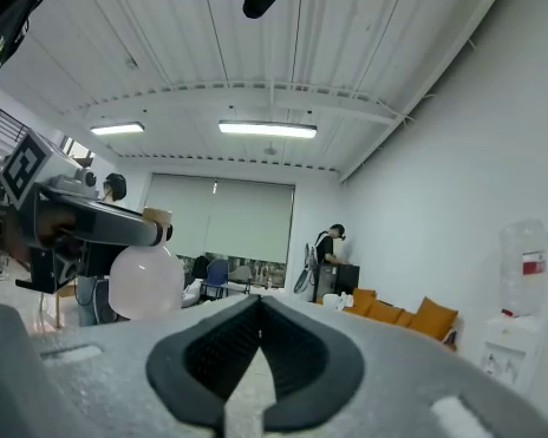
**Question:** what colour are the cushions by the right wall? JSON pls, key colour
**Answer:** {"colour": "orange-brown"}

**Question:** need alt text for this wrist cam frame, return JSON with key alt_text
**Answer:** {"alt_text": "Wrist camera view of a bright white room with gripper fingers in front, people in the background and furniture along the walls"}

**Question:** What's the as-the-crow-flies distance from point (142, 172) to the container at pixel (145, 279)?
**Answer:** 5.21 m

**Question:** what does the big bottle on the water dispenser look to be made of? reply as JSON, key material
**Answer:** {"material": "clear plastic"}

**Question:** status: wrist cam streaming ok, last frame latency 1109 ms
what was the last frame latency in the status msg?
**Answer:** The last frame latency was 1109 ms.

